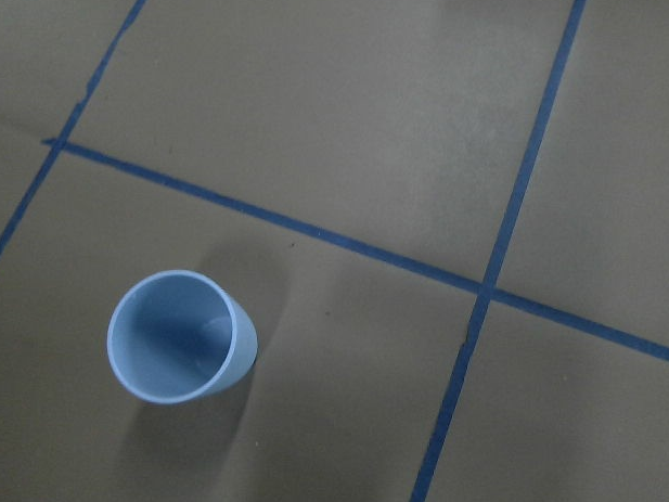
Operator: What's the distance to pixel (362, 54) from the camera position?
(A) 88.9 cm
(B) 172.6 cm
(C) 45.7 cm
(D) 335.3 cm
Robot: (C)
Operator: Is pixel (309, 187) less than 100 cm from the camera?
(A) Yes
(B) No
Robot: (A)
Operator: Guess how far pixel (503, 359) is from the lens.
(A) 19.2 cm
(B) 37.6 cm
Robot: (B)
